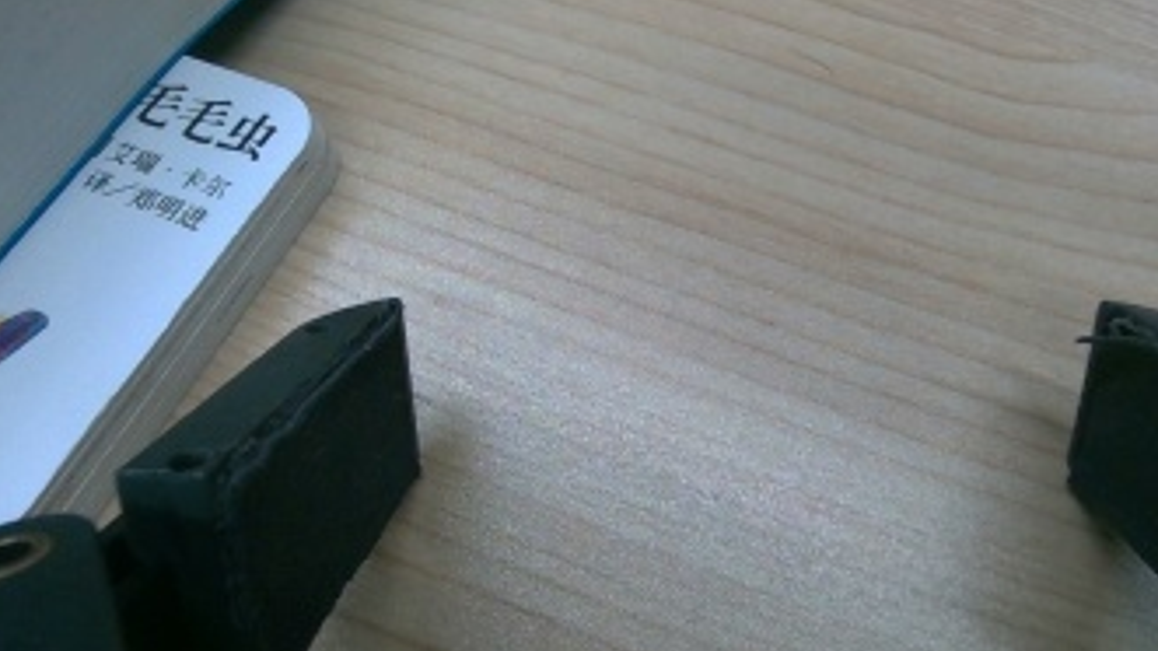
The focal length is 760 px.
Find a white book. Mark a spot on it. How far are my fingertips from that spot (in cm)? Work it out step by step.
Where the fingertips would meet: pixel (734, 330), depth ≈ 11.2 cm
White book: pixel (75, 348), depth ≈ 9.5 cm
Forward = object depth - fingertip depth = 9.5 - 11.2 = -1.7 cm
Right of the fingertips ≈ -8.4 cm
Down from the fingertips ≈ 0.1 cm
Total distance = sqrt(forward^2 + right^2 + down^2) = sqrt((-1.7)^2 + (-8.4)^2 + 0.1^2) = 8.6 cm
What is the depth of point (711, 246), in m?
0.115
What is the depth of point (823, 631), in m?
0.090
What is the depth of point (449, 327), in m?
0.109
